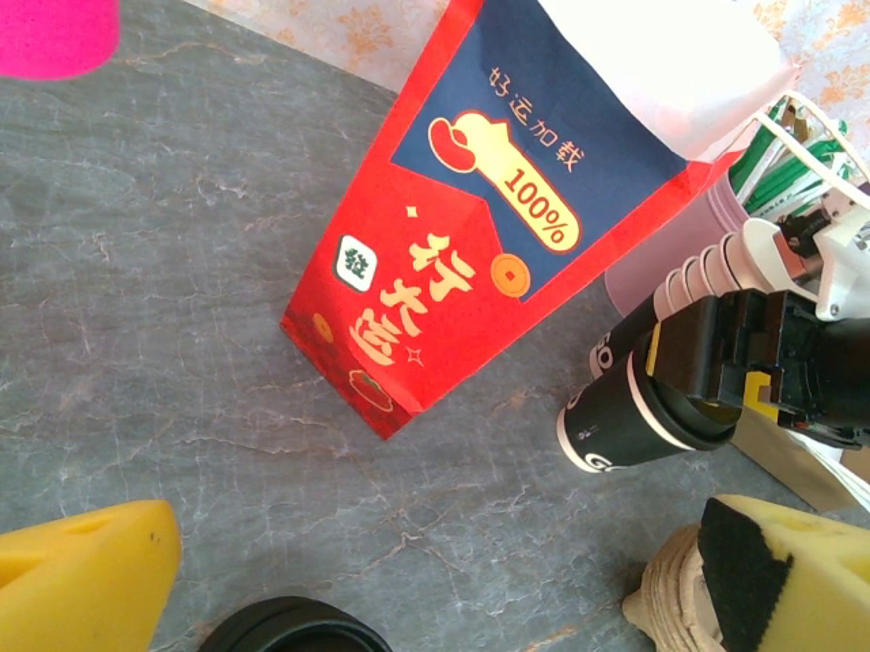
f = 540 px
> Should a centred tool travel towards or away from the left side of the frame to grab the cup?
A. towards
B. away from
B.
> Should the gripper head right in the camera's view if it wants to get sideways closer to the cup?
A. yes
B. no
A.
